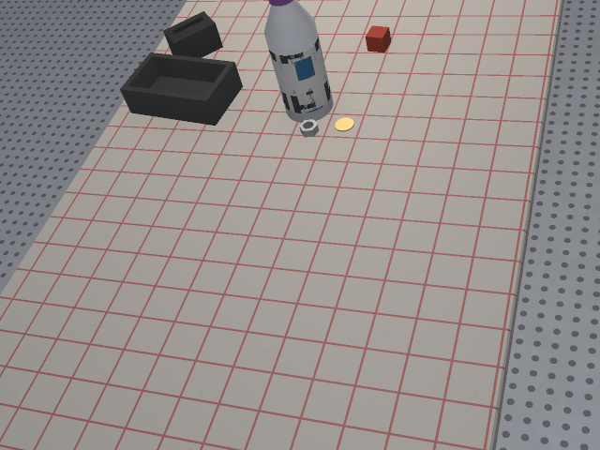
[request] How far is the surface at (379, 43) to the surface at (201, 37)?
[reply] 0.243 m.
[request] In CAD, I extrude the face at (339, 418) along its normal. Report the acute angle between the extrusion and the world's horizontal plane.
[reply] 90 degrees.
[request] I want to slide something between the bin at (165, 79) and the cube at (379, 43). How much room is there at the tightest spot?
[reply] 0.166 m.
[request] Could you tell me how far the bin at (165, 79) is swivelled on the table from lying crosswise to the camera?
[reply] 24 degrees.
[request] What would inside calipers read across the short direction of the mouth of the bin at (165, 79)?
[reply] 0.061 m.
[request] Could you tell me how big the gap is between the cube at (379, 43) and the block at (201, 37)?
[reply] 0.207 m.
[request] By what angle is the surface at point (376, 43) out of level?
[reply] 90 degrees.
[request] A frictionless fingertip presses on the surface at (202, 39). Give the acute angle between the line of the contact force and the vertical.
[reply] 90 degrees.
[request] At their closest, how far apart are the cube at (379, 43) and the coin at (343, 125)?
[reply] 0.126 m.
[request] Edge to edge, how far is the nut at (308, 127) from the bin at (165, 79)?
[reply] 0.113 m.
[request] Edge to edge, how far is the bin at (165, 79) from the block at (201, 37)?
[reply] 0.023 m.
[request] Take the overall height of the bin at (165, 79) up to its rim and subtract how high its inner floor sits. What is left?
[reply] 0.032 m.
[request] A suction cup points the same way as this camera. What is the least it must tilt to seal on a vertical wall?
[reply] 46 degrees.
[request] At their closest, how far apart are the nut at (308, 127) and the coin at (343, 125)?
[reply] 0.019 m.
